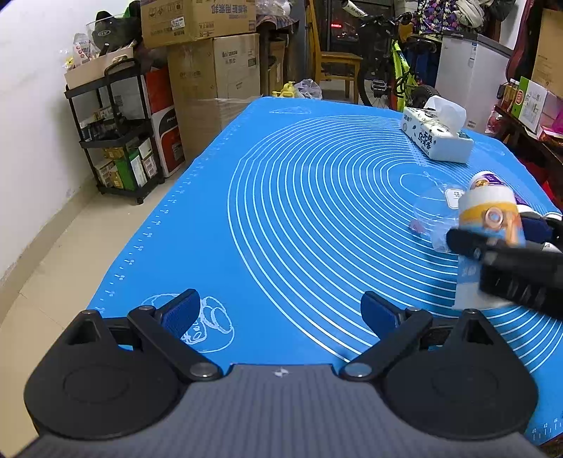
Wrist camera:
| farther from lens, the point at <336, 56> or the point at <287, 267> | the point at <336, 56> |
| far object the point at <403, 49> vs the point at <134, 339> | the point at <403, 49> |
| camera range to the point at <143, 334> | 7 cm |
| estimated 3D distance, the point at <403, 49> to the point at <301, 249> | 139 cm |
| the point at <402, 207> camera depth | 28 cm |
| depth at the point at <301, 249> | 24 cm |
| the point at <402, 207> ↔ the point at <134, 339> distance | 29 cm |
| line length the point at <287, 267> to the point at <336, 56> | 205 cm |
